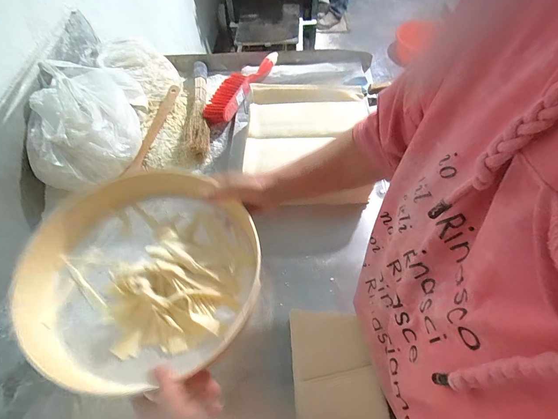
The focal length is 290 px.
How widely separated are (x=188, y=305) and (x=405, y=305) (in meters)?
0.277

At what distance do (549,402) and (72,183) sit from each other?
0.769 metres

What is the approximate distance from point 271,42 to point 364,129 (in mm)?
1797

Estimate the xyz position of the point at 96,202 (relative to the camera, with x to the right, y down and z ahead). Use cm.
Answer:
(-27.6, -1.0, 43.7)

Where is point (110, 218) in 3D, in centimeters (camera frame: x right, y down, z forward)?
(-26.7, 1.5, 45.8)

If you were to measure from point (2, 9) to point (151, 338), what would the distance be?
2.465ft

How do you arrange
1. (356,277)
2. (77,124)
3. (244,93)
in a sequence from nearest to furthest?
(356,277) → (77,124) → (244,93)

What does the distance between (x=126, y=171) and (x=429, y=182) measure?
65.1 centimetres

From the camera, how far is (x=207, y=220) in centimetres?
48.2

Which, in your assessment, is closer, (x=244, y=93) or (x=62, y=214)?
(x=62, y=214)

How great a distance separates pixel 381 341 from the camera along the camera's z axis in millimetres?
350

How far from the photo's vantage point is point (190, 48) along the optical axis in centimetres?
246.9

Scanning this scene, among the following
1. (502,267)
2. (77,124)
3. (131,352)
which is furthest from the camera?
(77,124)

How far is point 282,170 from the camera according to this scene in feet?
1.438

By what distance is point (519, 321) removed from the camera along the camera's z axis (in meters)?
0.154

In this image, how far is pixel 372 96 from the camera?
831 millimetres

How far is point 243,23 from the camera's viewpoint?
6.538 feet

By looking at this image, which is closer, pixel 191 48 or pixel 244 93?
pixel 244 93

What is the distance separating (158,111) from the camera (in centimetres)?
79.2

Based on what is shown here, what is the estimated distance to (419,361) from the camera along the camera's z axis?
0.238 meters

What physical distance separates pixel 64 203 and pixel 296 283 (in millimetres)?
554

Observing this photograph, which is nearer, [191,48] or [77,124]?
[77,124]

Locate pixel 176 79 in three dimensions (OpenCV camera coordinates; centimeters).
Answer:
(-31.6, -40.0, 90.2)
